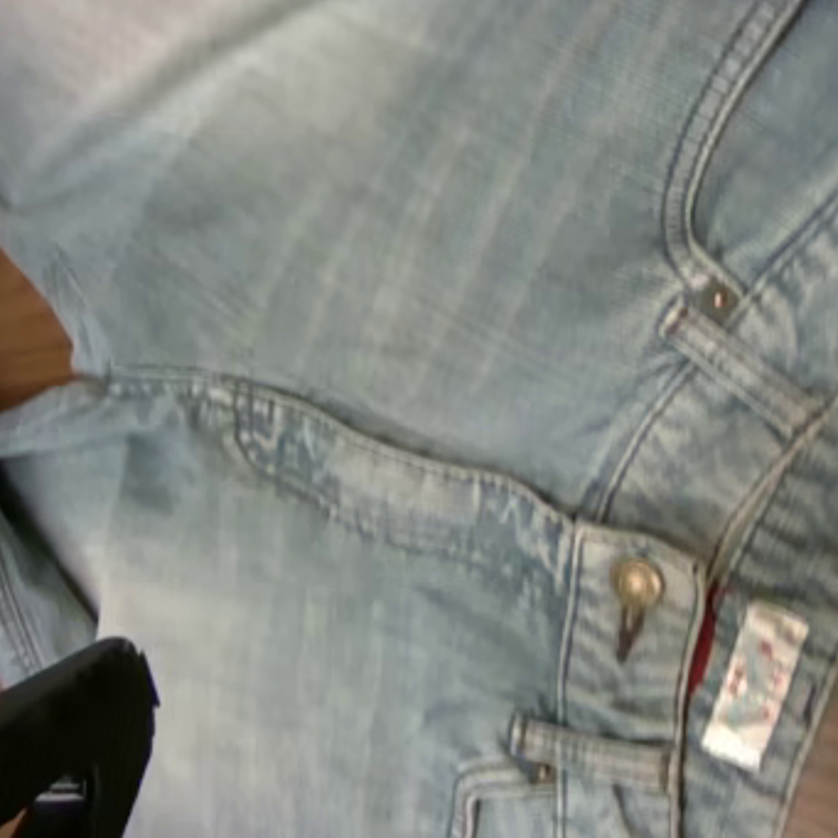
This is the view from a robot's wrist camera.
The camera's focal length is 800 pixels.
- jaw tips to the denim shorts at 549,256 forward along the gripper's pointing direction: 7.4 inches
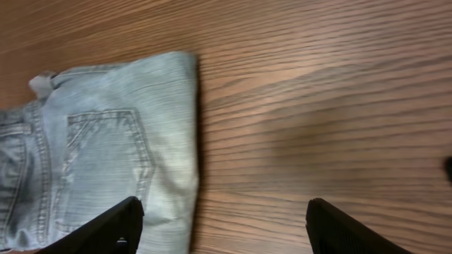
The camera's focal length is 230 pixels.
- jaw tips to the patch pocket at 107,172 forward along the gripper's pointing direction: 4.9 inches
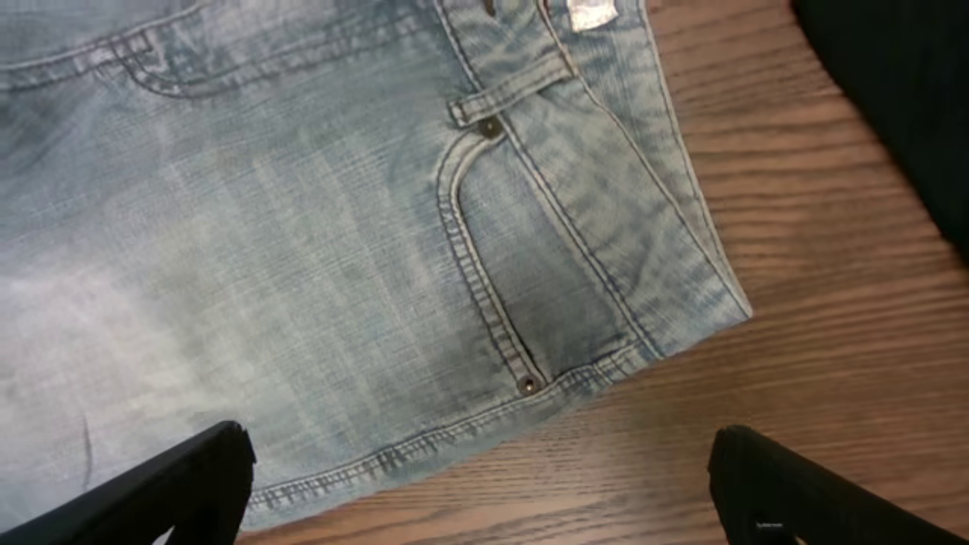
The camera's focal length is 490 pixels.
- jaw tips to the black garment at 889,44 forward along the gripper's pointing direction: 5.2 inches
